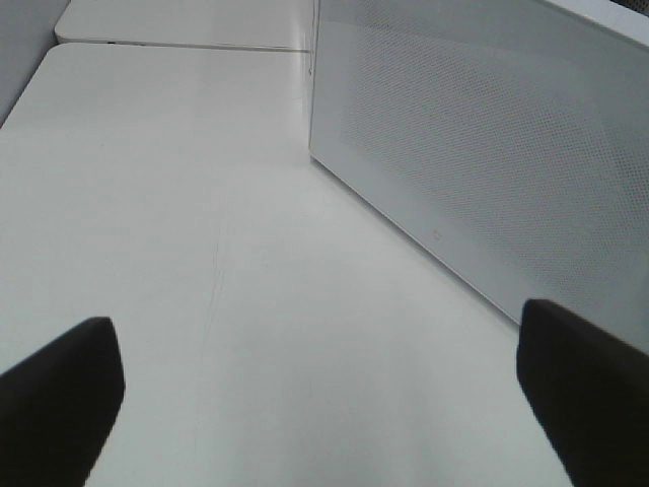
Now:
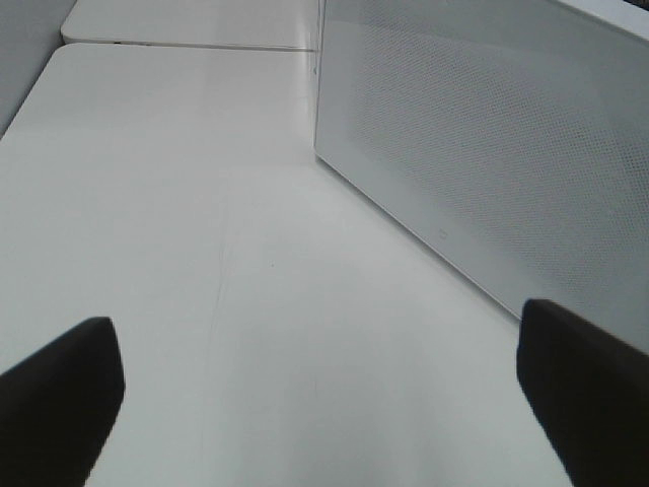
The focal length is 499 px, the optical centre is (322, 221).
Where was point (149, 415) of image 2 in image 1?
[143, 418]
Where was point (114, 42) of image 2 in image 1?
[108, 41]
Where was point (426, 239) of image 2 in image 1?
[421, 240]
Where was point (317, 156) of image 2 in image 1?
[312, 157]
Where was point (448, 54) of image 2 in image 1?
[442, 55]
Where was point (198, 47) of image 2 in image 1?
[192, 47]
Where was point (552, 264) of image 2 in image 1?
[546, 265]
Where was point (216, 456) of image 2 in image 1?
[210, 458]
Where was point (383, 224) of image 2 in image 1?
[378, 225]
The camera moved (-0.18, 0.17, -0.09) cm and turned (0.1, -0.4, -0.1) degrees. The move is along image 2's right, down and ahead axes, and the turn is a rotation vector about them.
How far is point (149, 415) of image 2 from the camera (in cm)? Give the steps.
Same point in image 1: (143, 418)
Lens distortion: small
Corrected for the turn = (143, 418) rotated by (-0.1, 0.4, 0.1) degrees = (146, 418)
Shift in x = 146 − 149 = -3 px, too small to triangulate
Depth by eye ≈ 36.4 cm
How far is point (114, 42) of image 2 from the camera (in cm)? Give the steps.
Same point in image 1: (108, 41)
Lens distortion: small
Corrected for the turn = (108, 41) rotated by (-0.1, 0.4, 0.1) degrees = (113, 42)
Shift in x = 113 − 114 = -1 px, too small to triangulate
Depth by eye ≈ 72.0 cm
